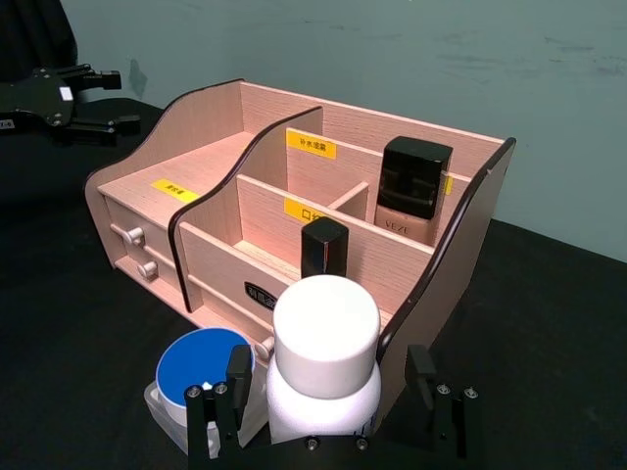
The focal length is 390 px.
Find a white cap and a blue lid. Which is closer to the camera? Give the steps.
White cap: at (327, 322), depth ≈ 12.2 cm
Blue lid: at (197, 357), depth ≈ 22.1 cm
Compare the depths: 12.2 < 22.1
Closer: white cap
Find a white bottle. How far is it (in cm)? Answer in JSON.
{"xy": [323, 371], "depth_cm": 11.7}
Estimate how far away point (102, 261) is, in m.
0.37
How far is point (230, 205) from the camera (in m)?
0.30
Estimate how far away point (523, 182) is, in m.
0.42
